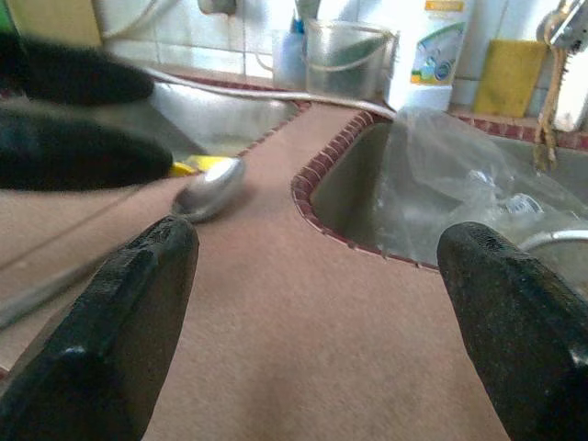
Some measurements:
A hand reaching in from which edge of the photo is more likely to knock the yellow sponge, left or right?
A: left B: right
Answer: B: right
For a person standing where the camera is and facing the same way, which hand, left or right, is farther from the white soap bottle at (434, 25)?
A: right B: left
Answer: B: left
